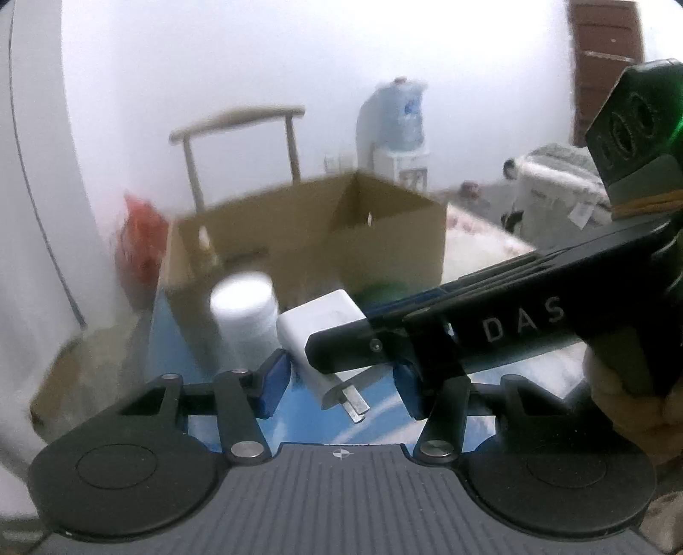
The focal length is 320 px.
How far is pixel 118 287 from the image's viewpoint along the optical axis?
1.09m

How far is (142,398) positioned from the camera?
0.08 m

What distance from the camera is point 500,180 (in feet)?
7.32

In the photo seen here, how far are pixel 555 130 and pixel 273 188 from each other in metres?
2.91

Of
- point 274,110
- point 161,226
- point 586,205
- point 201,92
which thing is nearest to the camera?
point 586,205

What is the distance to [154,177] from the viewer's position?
1420 millimetres

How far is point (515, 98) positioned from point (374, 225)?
95.95 inches

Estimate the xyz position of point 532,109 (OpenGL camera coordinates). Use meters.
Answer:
(1.537, 1.414, -1.963)

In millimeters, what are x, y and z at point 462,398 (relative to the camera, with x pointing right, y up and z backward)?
(36, -33, -85)

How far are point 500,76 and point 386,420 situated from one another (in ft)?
8.06

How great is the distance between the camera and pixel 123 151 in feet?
4.13

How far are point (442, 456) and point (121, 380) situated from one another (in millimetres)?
1146

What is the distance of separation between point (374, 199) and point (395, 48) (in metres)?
1.63

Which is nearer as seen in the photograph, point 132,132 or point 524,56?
point 132,132

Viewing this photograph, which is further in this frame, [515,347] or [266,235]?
[266,235]

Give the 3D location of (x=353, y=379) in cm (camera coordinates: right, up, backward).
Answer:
(0.5, -3.9, -12.8)

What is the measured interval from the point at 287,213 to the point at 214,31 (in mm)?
1451

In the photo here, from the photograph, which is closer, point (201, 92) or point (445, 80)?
point (201, 92)

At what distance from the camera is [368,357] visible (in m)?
0.12

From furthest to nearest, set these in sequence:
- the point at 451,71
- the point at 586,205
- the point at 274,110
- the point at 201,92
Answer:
the point at 451,71 → the point at 201,92 → the point at 274,110 → the point at 586,205

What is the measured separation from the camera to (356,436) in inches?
10.00

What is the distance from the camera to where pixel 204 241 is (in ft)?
1.24

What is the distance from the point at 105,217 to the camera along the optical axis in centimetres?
100.3
